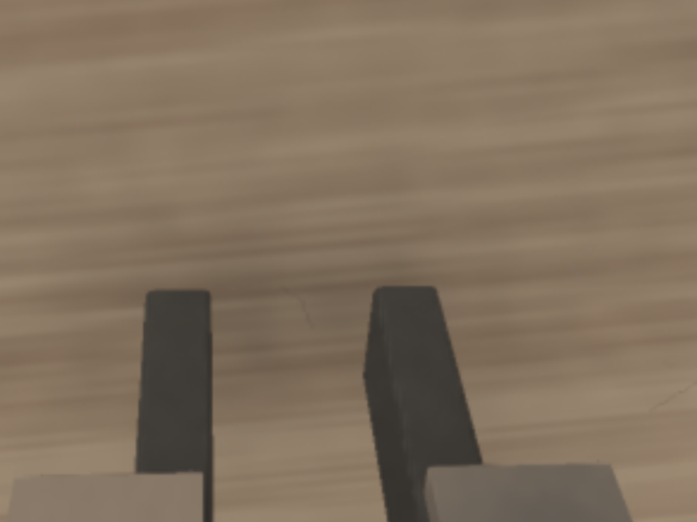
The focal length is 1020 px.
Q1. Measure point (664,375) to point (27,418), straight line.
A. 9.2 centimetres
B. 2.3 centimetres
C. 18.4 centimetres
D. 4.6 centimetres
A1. A

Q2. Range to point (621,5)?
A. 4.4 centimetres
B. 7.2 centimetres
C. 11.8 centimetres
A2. C

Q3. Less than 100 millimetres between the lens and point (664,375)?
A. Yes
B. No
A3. B

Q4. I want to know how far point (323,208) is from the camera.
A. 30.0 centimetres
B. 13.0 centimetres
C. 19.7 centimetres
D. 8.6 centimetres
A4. B

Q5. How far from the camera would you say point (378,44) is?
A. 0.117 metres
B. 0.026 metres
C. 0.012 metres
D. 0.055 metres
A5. A

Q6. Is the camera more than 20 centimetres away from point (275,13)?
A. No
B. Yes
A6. A

